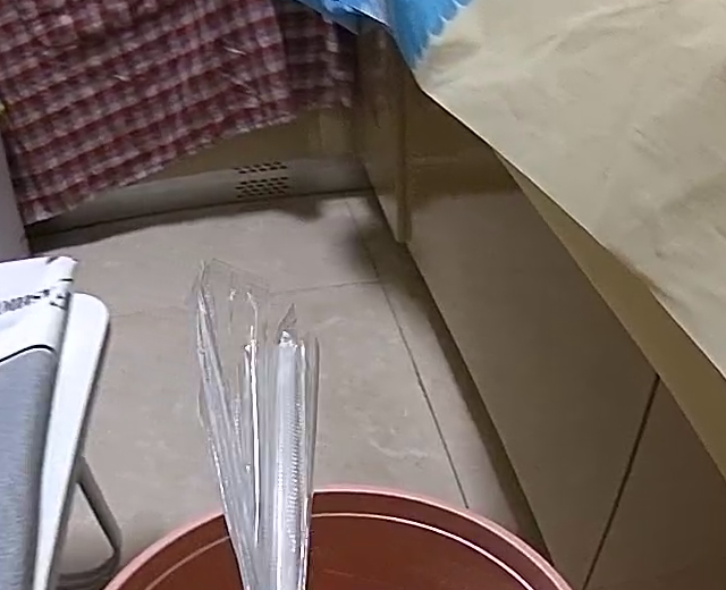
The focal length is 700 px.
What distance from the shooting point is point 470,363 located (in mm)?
719

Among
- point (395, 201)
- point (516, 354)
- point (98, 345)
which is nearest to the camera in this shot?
point (98, 345)

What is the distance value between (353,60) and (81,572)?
2.869 ft

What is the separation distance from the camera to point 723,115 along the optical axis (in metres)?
0.190

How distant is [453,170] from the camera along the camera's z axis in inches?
26.94

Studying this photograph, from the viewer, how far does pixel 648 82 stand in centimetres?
23.2

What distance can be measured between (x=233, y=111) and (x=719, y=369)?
1072mm

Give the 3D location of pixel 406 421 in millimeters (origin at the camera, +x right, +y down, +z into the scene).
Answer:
(52, 147, 810)

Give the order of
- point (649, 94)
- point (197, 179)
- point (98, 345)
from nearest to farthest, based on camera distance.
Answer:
1. point (649, 94)
2. point (98, 345)
3. point (197, 179)

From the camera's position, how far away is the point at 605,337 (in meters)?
0.405

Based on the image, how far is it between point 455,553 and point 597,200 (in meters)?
0.193

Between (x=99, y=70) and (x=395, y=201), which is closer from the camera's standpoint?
(x=395, y=201)

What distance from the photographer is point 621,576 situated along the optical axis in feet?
1.283

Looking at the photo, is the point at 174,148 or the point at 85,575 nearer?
the point at 85,575

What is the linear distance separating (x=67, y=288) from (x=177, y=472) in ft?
1.153

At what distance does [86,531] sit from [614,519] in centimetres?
47.9

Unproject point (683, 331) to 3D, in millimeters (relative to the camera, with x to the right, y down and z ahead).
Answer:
(103, 7, 208)

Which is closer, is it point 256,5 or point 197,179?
point 256,5

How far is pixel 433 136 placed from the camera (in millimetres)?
742

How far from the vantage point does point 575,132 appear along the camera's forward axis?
279mm

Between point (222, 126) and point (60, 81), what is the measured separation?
0.292m

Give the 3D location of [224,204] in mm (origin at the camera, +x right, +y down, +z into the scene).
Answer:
(-261, -178, 1321)

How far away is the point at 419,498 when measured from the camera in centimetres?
34.5
